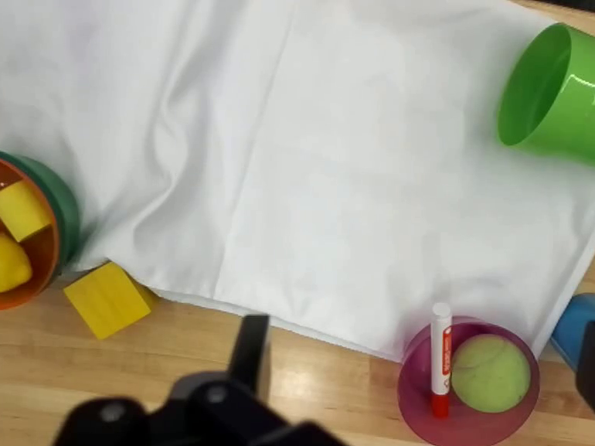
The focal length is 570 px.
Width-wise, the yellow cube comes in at 5.4 cm.
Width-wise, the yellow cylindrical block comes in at 3.3 cm.
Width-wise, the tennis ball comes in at 6.3 cm.
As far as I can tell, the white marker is 46.5 cm from the camera.
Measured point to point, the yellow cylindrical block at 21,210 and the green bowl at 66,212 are 3.0 cm apart.
